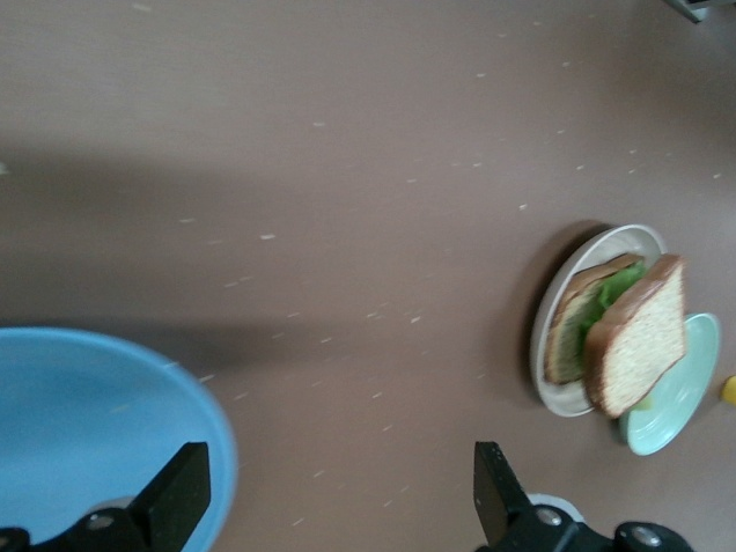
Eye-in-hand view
please estimate depth for the sandwich near (630, 335)
(in inches) Just the number.
14.4

What depth would a depth sensor at the camera report for the spot at (438, 238), in inches? Just the number.
12.8

The sandwich near (630, 335) from the spot at (690, 351), distance, in inches? Just the number.
12.8

What is the distance between the spot at (1, 167) and the spot at (440, 322), measured point to point, in inches? Just the number.
11.0

Verify: the beige plate near (564, 399) has smaller depth from the camera than the spot at (440, 322). Answer yes or no.
no

